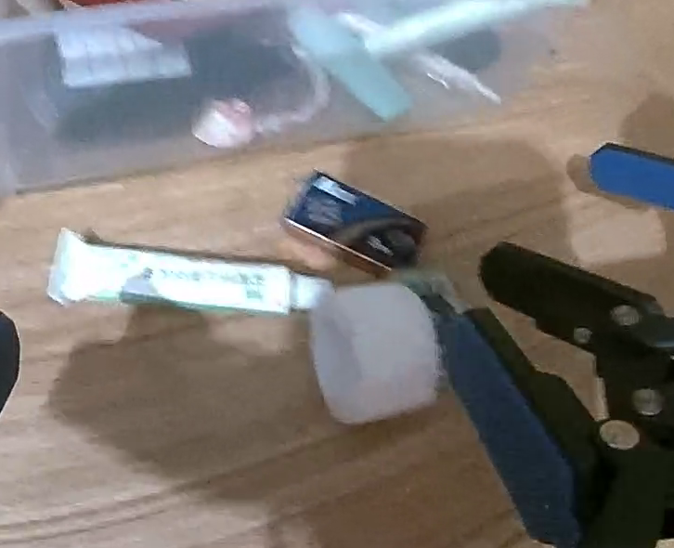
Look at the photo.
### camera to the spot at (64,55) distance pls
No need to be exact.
The camera is 5 inches from the spot at (64,55).

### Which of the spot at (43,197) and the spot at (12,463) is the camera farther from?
My answer is the spot at (43,197).

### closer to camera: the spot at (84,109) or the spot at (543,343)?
The spot at (84,109), by the look of it.

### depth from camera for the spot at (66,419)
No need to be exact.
Approximately 6 inches.

